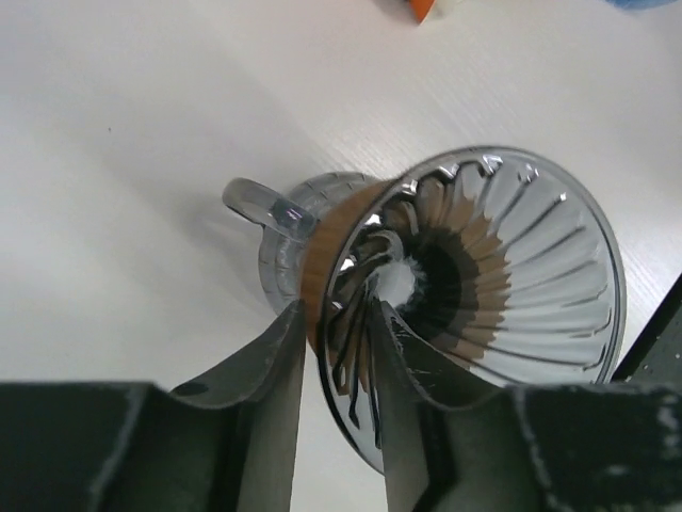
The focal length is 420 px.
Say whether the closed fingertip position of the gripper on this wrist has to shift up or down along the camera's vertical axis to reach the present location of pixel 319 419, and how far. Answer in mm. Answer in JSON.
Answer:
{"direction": "down", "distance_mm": 92}

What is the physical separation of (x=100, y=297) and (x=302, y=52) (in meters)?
0.20

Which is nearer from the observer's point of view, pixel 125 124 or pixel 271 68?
pixel 125 124

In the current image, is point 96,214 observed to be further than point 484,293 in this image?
Yes

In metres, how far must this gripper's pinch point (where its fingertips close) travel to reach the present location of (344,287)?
0.008

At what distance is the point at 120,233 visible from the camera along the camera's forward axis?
0.25 m

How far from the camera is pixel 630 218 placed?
1.153 feet

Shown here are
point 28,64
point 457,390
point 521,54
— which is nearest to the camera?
point 457,390

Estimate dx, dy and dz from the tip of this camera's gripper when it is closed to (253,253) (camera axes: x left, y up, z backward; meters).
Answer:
(0.057, 0.021, -0.118)

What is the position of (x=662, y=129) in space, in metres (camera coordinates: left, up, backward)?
(-0.274, 0.112, -0.355)

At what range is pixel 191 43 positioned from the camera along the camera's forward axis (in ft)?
0.82

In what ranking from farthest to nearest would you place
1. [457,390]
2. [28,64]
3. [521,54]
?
[521,54]
[28,64]
[457,390]

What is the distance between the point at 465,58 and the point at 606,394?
0.32 metres

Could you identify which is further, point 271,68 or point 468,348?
point 271,68

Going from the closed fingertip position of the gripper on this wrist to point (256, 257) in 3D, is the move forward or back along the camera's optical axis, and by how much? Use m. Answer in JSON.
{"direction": "forward", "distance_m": 0.118}

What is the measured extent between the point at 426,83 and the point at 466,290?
176mm

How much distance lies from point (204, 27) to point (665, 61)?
0.37m

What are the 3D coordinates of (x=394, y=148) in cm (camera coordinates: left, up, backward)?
(-3.5, 7.7, -28.9)

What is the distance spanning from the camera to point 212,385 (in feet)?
0.25

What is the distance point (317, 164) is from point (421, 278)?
0.13 metres

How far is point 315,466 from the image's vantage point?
0.29 meters

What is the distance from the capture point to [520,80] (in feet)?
1.03

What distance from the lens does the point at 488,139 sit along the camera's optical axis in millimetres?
309

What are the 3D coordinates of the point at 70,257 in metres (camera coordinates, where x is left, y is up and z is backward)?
(0.159, 0.001, -0.239)

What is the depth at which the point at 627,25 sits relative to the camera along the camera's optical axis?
33.8cm

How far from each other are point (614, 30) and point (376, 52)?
0.21 meters

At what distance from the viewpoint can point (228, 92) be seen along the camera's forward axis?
0.26 metres
